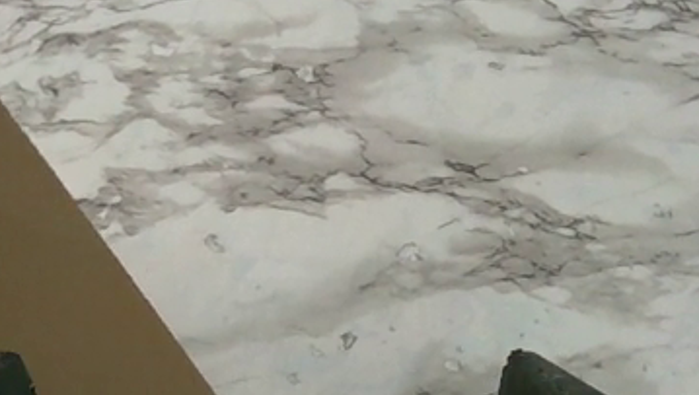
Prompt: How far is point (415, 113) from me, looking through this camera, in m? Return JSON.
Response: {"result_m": 0.388}

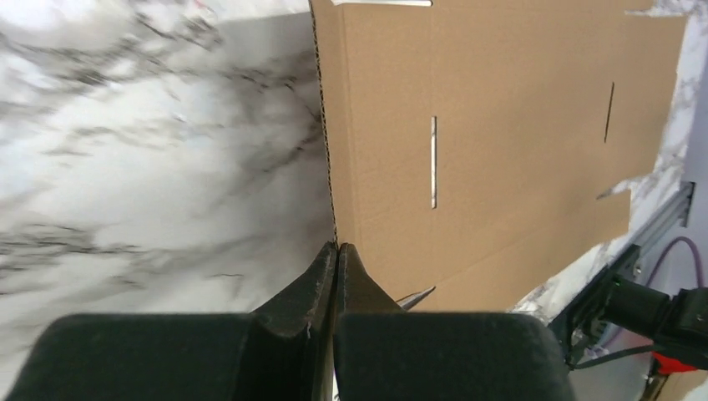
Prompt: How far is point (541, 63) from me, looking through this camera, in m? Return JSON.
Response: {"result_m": 0.274}

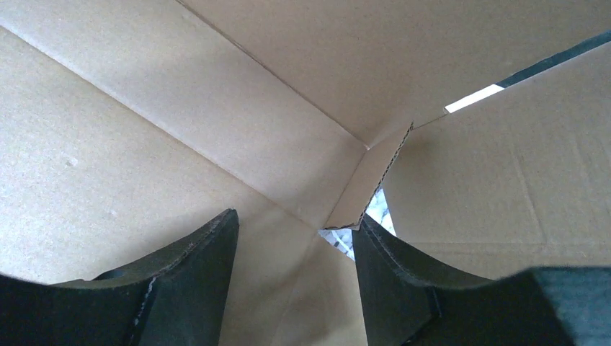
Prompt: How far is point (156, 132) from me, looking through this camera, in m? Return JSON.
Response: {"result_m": 0.138}

